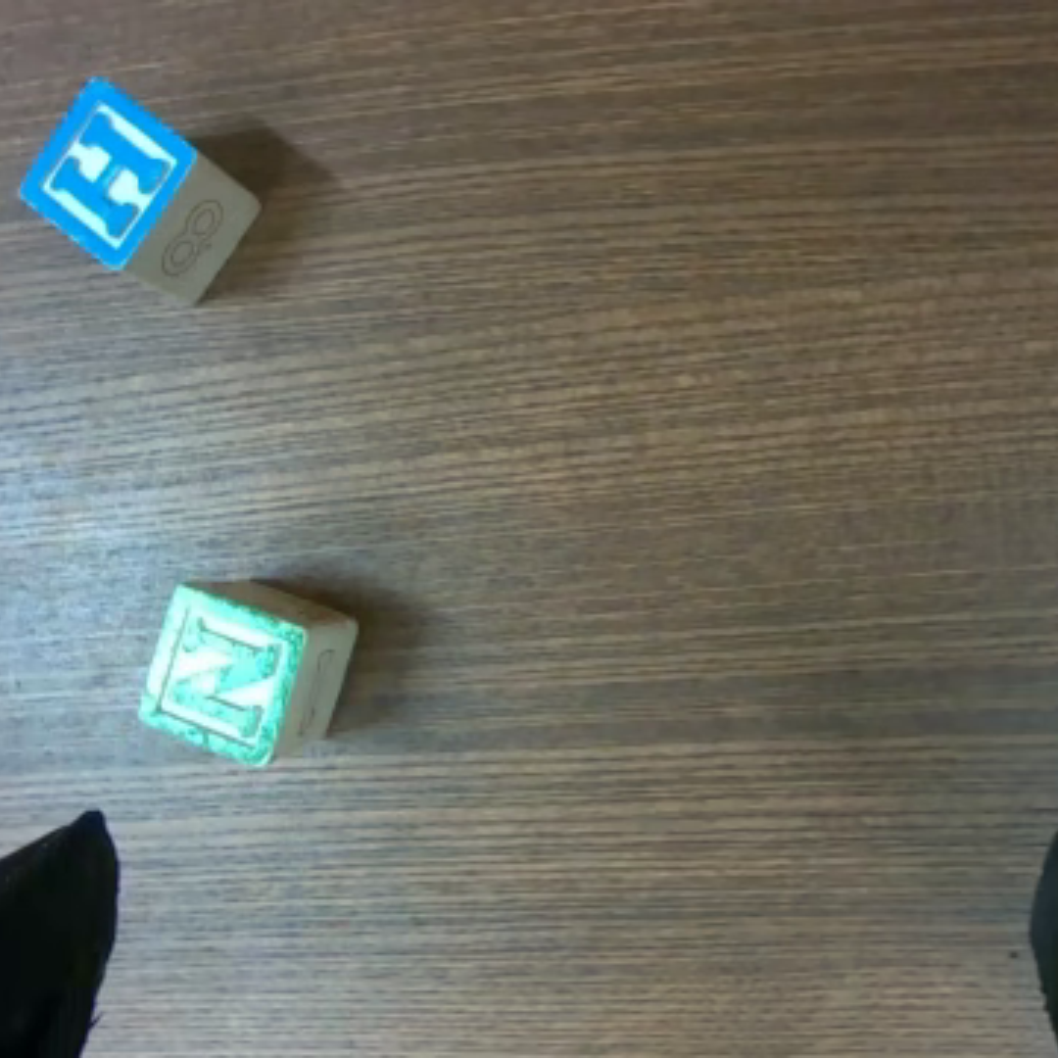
Q: What's the camera's distance to the blue-edged cube @ (151, 207) in inches? Number only.
A: 7.5
Q: 2 inches: is the blue-edged cube @ (151, 207) wider than that?
A: no
